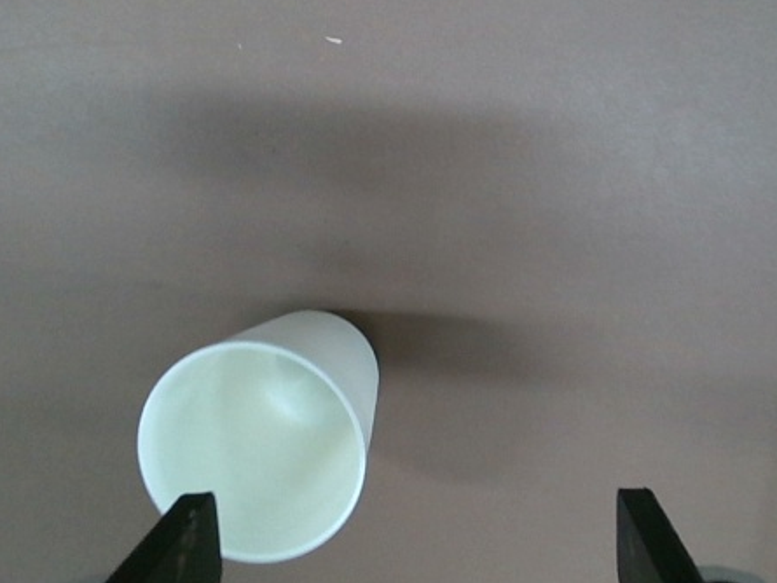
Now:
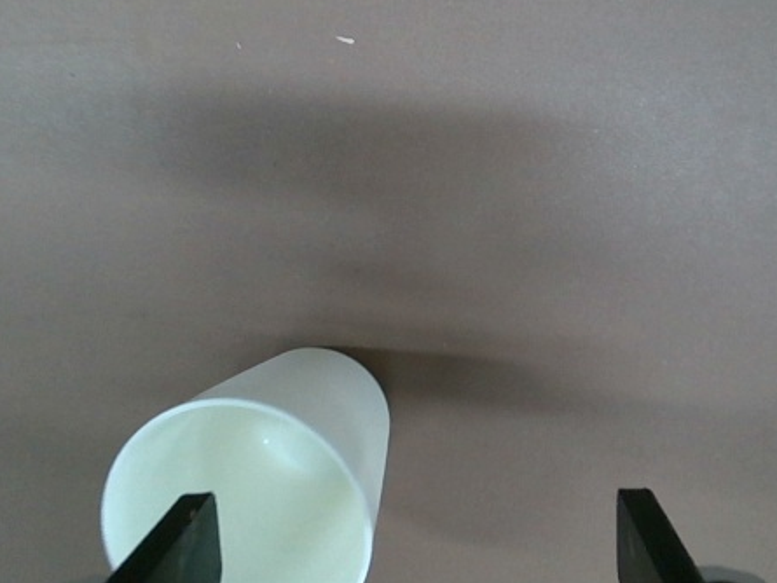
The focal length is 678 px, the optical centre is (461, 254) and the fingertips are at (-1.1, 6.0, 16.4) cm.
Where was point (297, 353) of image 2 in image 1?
[297, 315]
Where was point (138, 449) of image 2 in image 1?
[164, 393]
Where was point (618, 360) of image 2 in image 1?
[577, 317]
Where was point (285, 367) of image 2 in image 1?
[288, 324]
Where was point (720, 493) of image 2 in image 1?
[667, 431]
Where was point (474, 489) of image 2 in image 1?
[453, 432]
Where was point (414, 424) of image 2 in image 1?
[401, 376]
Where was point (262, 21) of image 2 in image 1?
[260, 24]
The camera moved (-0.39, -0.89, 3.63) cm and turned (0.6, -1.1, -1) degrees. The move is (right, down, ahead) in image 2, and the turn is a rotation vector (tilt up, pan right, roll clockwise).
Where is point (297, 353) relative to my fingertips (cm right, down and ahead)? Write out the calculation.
Same point in image 1: (297, 315)
Lens distortion: small
Without the rotation = (297, 315) rotated by (-0.6, 1.1, 1) degrees = (309, 319)
Shift in y = 319 − 353 = -34 px
Pixels from centre = 319 − 254 = 65 px
Depth = (focal length × move down − pixels from centre × move ahead) / shift = (678 × (-0.89) − 65 × 3.63) / (-34) = (-603.42 − 235.95) / (-34) = -839.37 / (-34) = 24.7 cm
Right of the camera = (x − centre x) × depth / focal length = (297 − 461) × 24.7 / 678 = -6.0 cm
Down from the camera = (y − centre y) × depth / focal length = (353 − 254) × 24.7 / 678 = 3.6 cm
Offset = (right, down, depth) − fingertips = (-6.0, 3.6, 24.7) − (-1.1, 6.0, 16.4) = (-4.9, -2.4, 8.3) cm
Between the fingers? no
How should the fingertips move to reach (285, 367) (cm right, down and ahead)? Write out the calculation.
Same point in image 1: (288, 324)
Lens distortion: small
Without the rotation = (288, 324) rotated by (-0.6, 1.1, 1) degrees = (300, 328)
Shift in y = 328 − 367 = -39 px
Pixels from centre = 328 − 254 = 74 px
Depth = (focal length × move down − pixels from centre × move ahead) / shift = (678 × (-0.89) − 74 × 3.63) / (-39) = (-603.42 − 268.62) / (-39) = -872.04 / (-39) = 22.4 cm
Right of the camera = (x − centre x) × depth / focal length = (285 − 461) × 22.4 / 678 = -5.8 cm
Down from the camera = (y − centre y) × depth / focal length = (367 − 254) × 22.4 / 678 = 3.7 cm
Offset = (right, down, depth) − fingertips = (-5.8, 3.7, 22.4) − (-1.1, 6.0, 16.4) = (-4.7, -2.3, 6.0) cm
Between the fingers? no
